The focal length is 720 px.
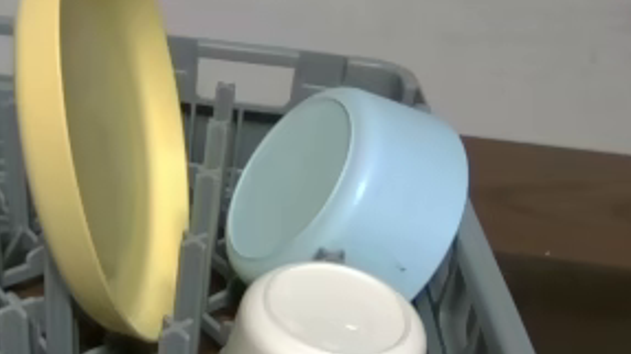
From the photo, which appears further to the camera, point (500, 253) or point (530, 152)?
point (530, 152)

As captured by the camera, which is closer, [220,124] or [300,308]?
[300,308]

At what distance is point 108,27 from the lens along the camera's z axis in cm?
34.0

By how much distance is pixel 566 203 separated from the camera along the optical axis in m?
0.56

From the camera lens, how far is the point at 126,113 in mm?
358

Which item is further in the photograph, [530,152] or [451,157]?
[530,152]

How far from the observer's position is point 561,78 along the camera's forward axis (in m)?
0.62

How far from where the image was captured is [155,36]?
1.204 feet

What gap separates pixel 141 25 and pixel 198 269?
0.15 meters

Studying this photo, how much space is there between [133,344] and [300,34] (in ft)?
1.10

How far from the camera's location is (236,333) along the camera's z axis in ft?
0.73

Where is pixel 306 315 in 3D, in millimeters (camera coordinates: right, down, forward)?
(-3, 42, 219)

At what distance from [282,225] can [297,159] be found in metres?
0.03

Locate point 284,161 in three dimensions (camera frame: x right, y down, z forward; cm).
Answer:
(-1.6, -0.7, 33.4)

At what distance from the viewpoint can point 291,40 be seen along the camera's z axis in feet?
1.95

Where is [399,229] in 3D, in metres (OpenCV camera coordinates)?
(0.031, 0.021, 0.291)

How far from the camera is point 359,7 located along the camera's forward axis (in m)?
0.58

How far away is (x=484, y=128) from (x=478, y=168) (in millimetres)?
64

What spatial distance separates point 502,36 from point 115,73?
355 millimetres

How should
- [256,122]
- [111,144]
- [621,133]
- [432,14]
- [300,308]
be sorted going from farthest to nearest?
[621,133]
[432,14]
[256,122]
[111,144]
[300,308]

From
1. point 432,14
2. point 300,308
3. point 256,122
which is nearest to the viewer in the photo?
point 300,308

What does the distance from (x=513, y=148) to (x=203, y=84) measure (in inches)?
11.15

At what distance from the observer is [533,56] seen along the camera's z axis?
610 mm
